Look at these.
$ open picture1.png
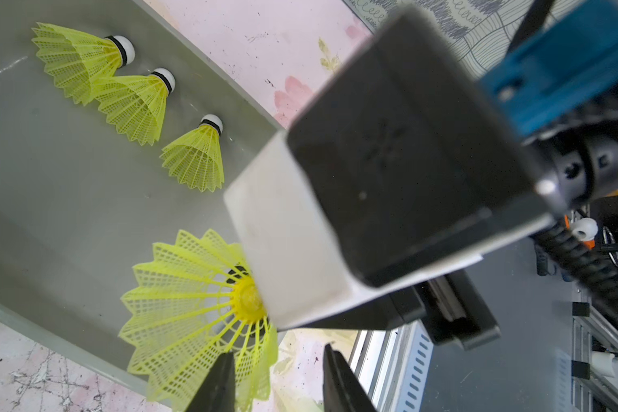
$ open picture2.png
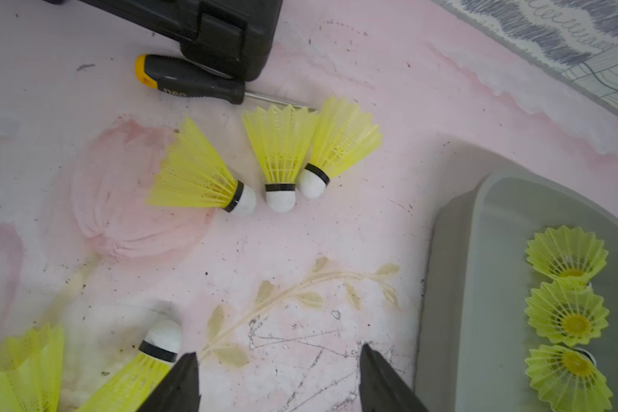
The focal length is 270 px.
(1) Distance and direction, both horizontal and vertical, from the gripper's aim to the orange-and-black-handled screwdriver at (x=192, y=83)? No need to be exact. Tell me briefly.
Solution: Move the gripper 7 centimeters left and 8 centimeters up.
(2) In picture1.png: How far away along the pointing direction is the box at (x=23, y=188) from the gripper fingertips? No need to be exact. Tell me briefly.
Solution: Roughly 16 centimeters ahead of the tips.
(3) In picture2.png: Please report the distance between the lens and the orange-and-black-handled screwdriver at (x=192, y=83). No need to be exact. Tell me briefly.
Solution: Around 22 centimeters.
